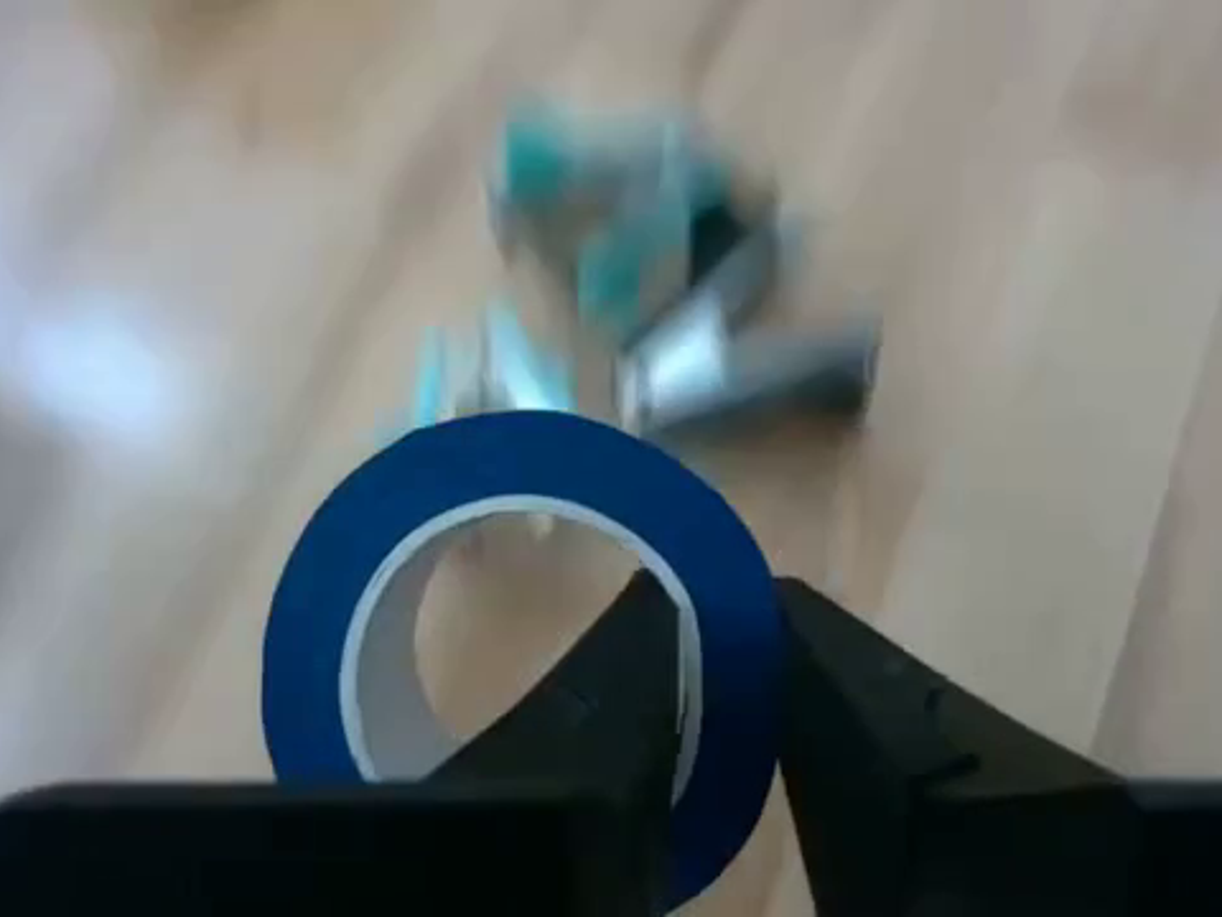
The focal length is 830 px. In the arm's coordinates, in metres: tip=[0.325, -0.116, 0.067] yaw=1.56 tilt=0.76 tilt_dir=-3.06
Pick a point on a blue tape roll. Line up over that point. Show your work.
Blue tape roll: pixel (502, 625)
Going straight down, the gripper lands at: (722, 609)
Gap right in the picture: about -0.057 m
Gap up in the picture: about 0.021 m
Picture right, in the arm's axes = (cos(yaw), sin(yaw)) = (cos(1.56), sin(1.56)) = (0.011, 1.000)
Picture up, in the arm's axes = (-sin(yaw), cos(yaw)) = (-1.000, 0.011)
Move = gap right * picture right + gap up * picture up = -0.057 * (0.011, 1.000) + 0.021 * (-1.000, 0.011) = (-0.022, -0.057) m
New position = tip + move = (0.325, -0.116) + (-0.022, -0.057) = (0.303, -0.173) m
Length of the move = sqrt((-0.022)^2 + (-0.057)^2) = 0.061 m
Already lined up (within 0.02 m)? 0.061 >= 0.02, so no
